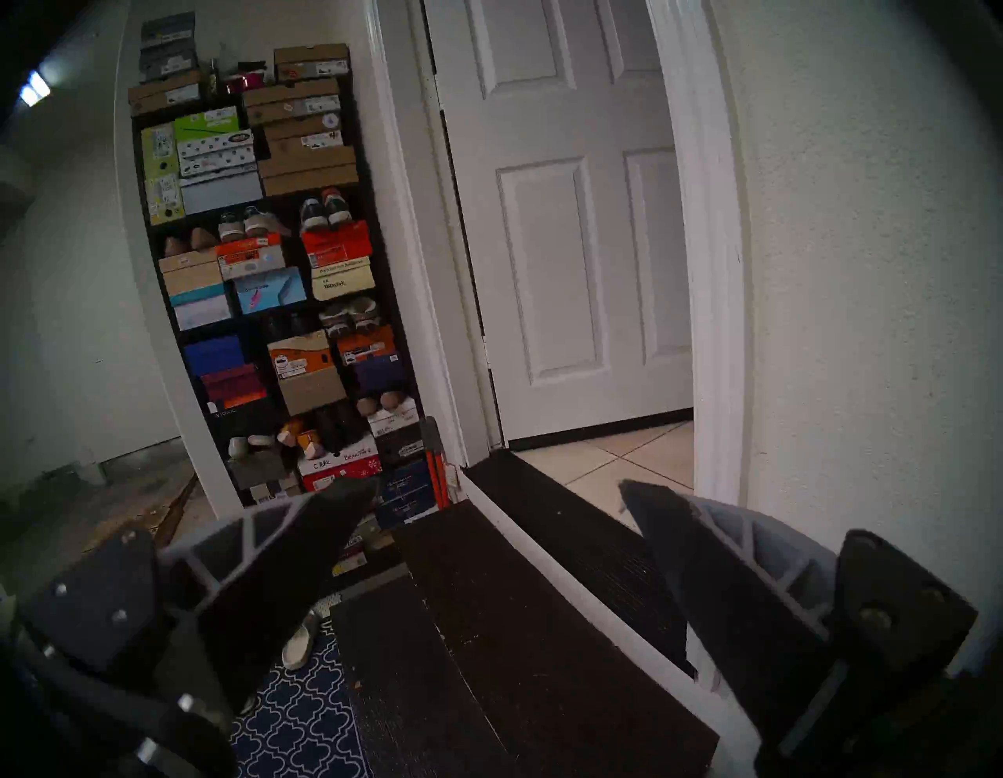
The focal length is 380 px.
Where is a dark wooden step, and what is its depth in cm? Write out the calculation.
Pixel: (590, 544)
Opposite edges: (576, 578), (623, 525)
Size in pixels = √((623 − 576)² + (578 − 525)²) = 71 px
Real size ≈ 14.8 cm
Distance = focal length × real size ÷ size in pixels = 380 × 14.8 ÷ 71 = 79.2 cm
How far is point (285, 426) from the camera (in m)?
1.263
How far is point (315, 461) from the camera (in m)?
1.307
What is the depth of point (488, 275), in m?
1.051
